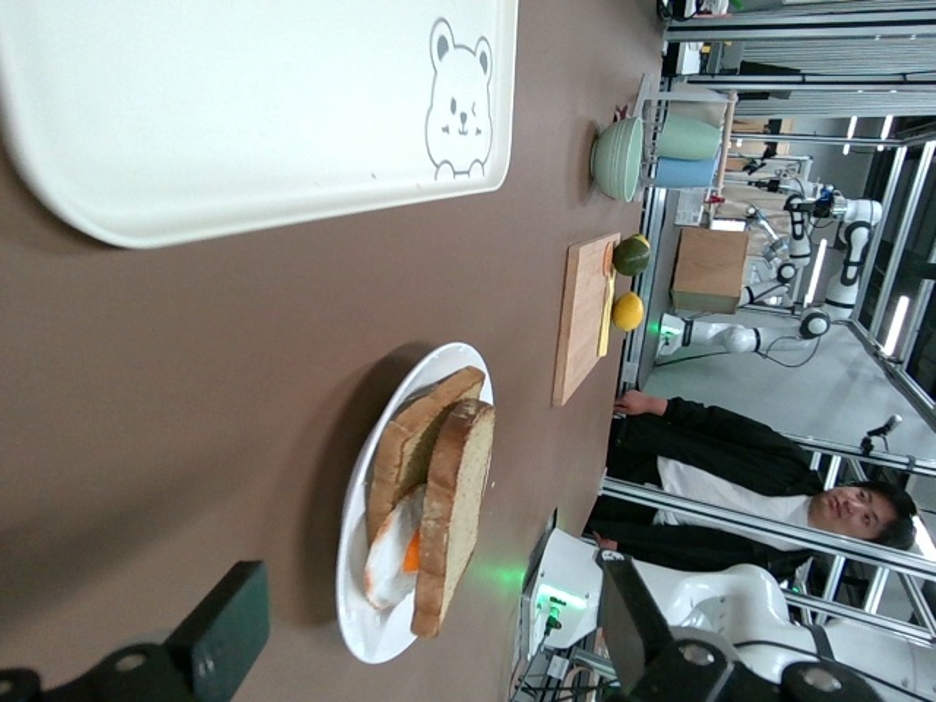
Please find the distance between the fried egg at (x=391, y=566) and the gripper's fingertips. The gap between the jaw tips and the fried egg at (x=391, y=566) is about 22 cm.
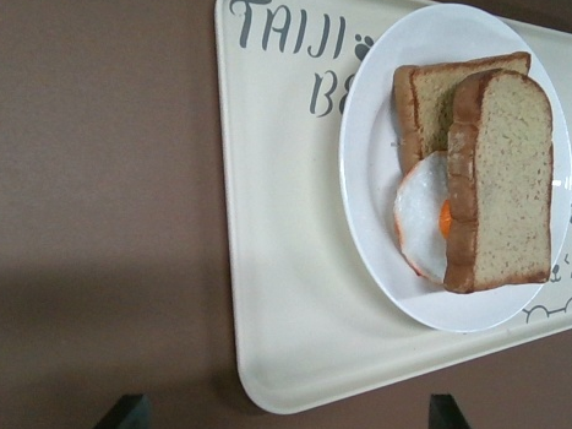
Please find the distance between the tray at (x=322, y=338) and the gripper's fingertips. The gap between the jaw tips and the tray at (x=322, y=338) is about 14 cm.
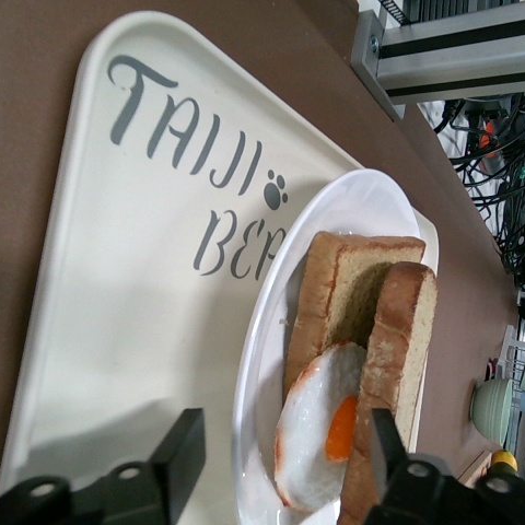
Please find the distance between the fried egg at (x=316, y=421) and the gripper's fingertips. The gap between the jaw tips and the fried egg at (x=316, y=421) is about 5 cm.
